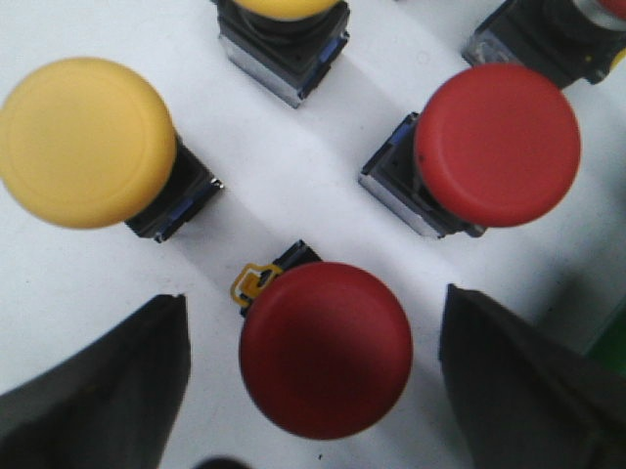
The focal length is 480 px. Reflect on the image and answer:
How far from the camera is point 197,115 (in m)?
0.183

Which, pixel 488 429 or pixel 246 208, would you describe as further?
pixel 246 208

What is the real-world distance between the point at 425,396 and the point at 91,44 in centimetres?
18.2

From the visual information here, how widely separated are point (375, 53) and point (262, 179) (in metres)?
0.066

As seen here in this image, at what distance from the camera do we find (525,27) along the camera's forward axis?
156 millimetres

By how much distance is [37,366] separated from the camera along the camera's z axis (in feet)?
0.570

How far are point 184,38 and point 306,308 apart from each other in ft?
0.418

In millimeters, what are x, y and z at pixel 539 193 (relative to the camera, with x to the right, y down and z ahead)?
(52, -5, 112)

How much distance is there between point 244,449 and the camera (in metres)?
0.177

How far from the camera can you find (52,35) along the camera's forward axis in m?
0.182

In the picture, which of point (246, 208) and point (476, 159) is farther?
point (246, 208)

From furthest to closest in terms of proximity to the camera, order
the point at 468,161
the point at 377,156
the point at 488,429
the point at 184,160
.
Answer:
the point at 377,156 > the point at 184,160 > the point at 468,161 > the point at 488,429

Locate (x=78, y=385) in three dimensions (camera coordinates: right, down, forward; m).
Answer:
(-0.034, 0.025, 0.071)

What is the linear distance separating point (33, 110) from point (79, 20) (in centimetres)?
9.7

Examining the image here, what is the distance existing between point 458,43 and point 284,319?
141 mm

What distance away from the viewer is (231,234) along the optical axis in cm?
18.2

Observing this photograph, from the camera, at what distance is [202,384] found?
17.7cm

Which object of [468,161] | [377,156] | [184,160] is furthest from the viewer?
[377,156]

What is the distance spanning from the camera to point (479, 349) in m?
0.093

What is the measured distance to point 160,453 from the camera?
0.313 feet

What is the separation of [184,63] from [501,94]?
12.1cm

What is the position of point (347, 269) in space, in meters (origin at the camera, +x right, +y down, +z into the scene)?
(0.008, 0.012, 0.109)

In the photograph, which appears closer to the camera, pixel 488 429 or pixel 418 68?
pixel 488 429
